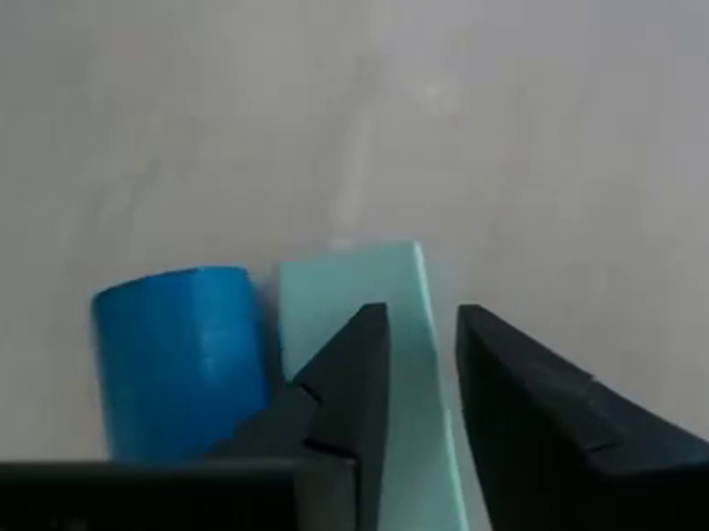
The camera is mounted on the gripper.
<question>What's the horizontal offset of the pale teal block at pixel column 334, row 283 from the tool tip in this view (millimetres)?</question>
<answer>18 millimetres left</answer>
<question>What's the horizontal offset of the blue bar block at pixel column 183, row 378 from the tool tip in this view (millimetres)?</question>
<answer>41 millimetres left</answer>
